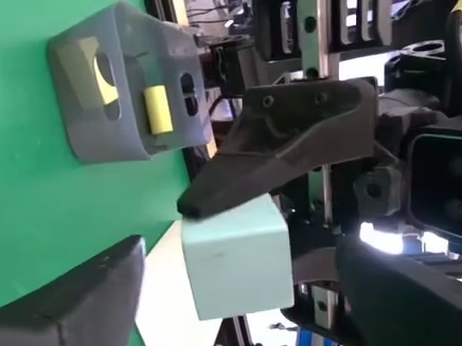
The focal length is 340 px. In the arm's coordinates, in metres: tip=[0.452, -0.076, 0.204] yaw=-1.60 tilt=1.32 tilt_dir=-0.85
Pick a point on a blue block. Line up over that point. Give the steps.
Blue block: at (235, 242)
Going straight down, the gripper lands at: (237, 253)
Offset right in the picture ≈ -0.005 m
Offset up in the picture ≈ 0.002 m
Picture right, in the arm's axes = (cos(yaw), sin(yaw)) = (cos(-1.60), sin(-1.60)) = (-0.029, -1.000)
Picture up, in the arm's axes = (-sin(yaw), cos(yaw)) = (1.000, -0.029)
Move = offset right × picture right + offset up × picture up = -0.005 × (-0.029, -1.000) + 0.002 × (1.000, -0.029) = (0.002, 0.005) m
New position = tip + move = (0.452, -0.076) + (0.002, 0.005) = (0.454, -0.071) m
Length of the move = √(0.002² + 0.005²) = 0.005 m
Lined up to begin with (within 0.02 m)? 0.005 < 0.02, so yes
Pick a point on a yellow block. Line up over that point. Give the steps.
Yellow block: at (155, 93)
Going straight down, the gripper lands at: (237, 253)
Offset right in the picture ≈ 0.221 m (measured in the arm's xy plane; from this camera angle, the point appears left of the landing spot)
Offset up in the picture ≈ 0.265 m
Picture right, in the arm's axes = (cos(yaw), sin(yaw)) = (cos(-1.60), sin(-1.60)) = (-0.029, -1.000)
Picture up, in the arm's axes = (-sin(yaw), cos(yaw)) = (1.000, -0.029)
Move = offset right × picture right + offset up × picture up = 0.221 × (-0.029, -1.000) + 0.265 × (1.000, -0.029) = (0.259, -0.229) m
New position = tip + move = (0.452, -0.076) + (0.259, -0.229) = (0.711, -0.305) m
Length of the move = √(0.259² + (-0.229)²) = 0.346 m
Lined up to begin with (within 0.02 m)? 0.346 ≥ 0.02, so no
